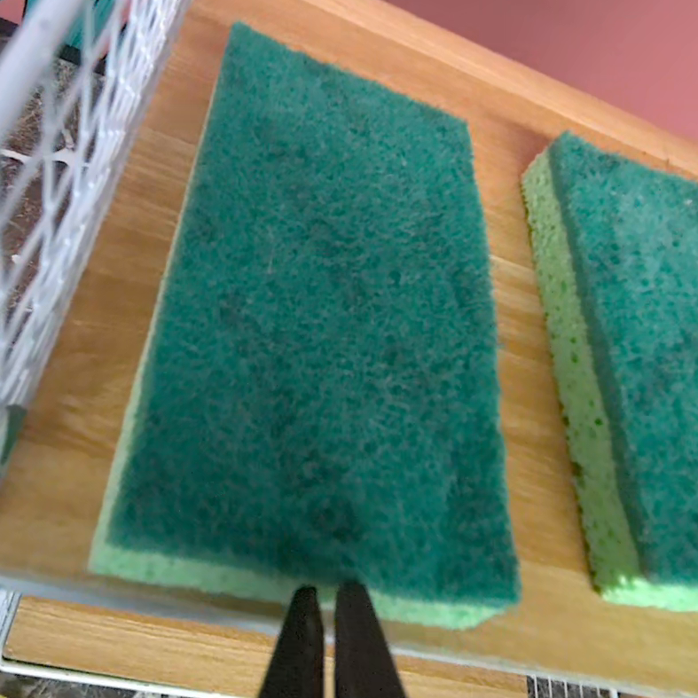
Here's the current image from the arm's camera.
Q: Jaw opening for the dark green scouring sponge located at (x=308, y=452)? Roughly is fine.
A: Roughly 68 mm
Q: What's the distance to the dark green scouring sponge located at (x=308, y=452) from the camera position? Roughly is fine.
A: Roughly 102 mm
